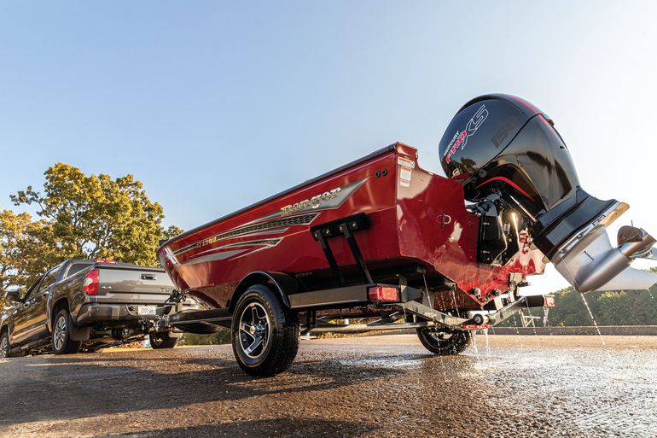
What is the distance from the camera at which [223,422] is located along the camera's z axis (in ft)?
8.60

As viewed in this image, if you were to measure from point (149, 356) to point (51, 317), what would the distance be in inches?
105

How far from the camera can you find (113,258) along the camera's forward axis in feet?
67.8

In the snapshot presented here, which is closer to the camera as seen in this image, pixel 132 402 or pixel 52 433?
pixel 52 433

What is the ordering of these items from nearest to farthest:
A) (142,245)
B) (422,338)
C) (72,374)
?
(72,374) < (422,338) < (142,245)

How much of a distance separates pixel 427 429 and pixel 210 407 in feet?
5.40

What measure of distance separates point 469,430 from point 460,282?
2.21 meters

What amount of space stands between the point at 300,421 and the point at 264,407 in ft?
1.73

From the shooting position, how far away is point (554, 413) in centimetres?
258

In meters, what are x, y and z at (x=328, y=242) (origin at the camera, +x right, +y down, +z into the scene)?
(0.00, 0.25, 4.23)

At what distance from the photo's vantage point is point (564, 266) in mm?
3823

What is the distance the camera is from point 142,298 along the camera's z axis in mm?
8146

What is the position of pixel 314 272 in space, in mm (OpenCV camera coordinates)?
(-158, 604, 4608)

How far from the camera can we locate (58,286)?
871 cm

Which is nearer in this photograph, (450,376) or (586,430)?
(586,430)

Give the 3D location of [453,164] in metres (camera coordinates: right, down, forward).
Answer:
(1.45, -0.63, 4.76)

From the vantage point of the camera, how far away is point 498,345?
8.44 metres

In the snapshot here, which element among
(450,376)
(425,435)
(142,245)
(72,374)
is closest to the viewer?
(425,435)

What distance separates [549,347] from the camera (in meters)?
7.64

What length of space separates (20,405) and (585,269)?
505 cm

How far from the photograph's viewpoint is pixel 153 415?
2884 mm

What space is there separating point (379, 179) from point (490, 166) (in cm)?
138
